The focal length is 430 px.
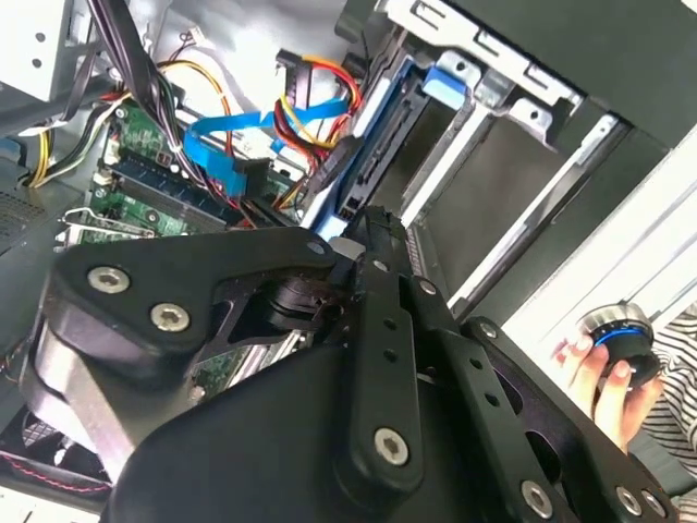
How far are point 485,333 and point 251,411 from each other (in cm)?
7.3

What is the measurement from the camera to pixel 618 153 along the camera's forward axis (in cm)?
16.1

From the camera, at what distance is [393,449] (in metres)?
0.062

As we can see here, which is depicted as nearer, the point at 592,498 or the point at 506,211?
the point at 592,498

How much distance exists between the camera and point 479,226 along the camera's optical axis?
25.8 cm

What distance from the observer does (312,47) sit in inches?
11.93

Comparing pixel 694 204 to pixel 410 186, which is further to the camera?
pixel 694 204

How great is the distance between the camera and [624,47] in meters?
0.143

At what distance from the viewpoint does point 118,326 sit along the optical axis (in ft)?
0.209

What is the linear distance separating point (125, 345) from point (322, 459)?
0.111ft

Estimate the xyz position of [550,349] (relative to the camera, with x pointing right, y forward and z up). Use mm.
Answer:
(211, 444, -93)

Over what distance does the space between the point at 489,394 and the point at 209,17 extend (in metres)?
0.310

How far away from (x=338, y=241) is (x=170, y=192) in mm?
233

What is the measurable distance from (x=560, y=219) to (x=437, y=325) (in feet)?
0.317

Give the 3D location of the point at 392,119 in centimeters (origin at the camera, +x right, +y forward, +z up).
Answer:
(1.9, 18.1, 5.9)

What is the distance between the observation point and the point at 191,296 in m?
0.077

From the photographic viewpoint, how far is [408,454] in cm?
6.2

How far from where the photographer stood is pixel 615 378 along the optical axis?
14.80 inches

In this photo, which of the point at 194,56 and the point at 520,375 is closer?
the point at 520,375

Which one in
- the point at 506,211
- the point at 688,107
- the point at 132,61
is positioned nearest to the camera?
the point at 688,107

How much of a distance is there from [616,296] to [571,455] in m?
0.383

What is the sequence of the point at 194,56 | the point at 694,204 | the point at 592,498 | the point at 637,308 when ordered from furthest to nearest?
the point at 637,308, the point at 694,204, the point at 194,56, the point at 592,498

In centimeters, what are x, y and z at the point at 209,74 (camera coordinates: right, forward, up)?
(-9.4, 29.6, 12.7)
